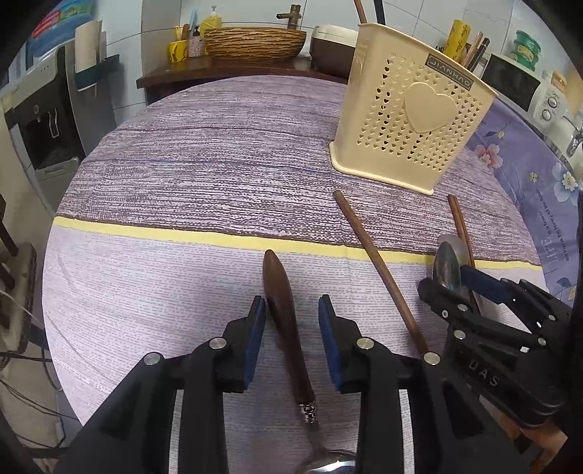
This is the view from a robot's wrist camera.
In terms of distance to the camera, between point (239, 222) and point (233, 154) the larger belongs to point (233, 154).
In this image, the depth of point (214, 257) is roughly 6 inches.
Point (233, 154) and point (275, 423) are 9 inches apart.
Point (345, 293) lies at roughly 6 inches from the camera.
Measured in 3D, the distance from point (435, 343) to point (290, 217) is 6 inches.
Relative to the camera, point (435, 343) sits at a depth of 5 inches.
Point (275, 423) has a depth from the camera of 4 inches.
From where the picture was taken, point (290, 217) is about 7 inches away.
